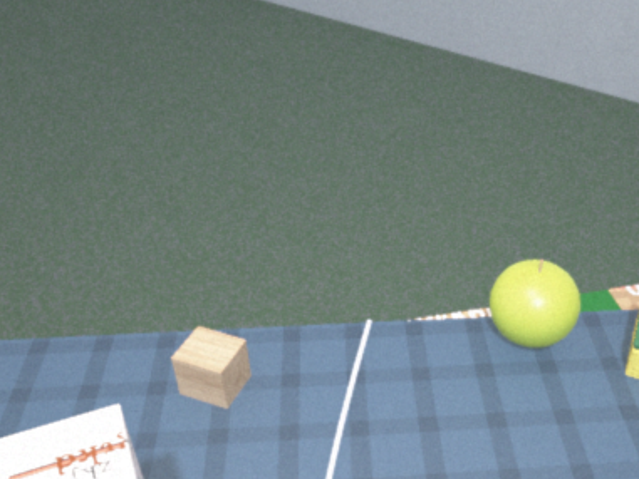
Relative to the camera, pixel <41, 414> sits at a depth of 55.0 centimeters.
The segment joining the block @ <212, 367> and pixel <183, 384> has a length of 3.5 centimeters.
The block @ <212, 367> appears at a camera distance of 52.6 centimeters.
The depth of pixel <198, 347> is 54.2 centimeters.
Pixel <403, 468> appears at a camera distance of 49.2 centimeters.
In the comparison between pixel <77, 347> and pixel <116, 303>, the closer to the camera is pixel <77, 347>.
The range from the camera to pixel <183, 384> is 54.8 centimeters.
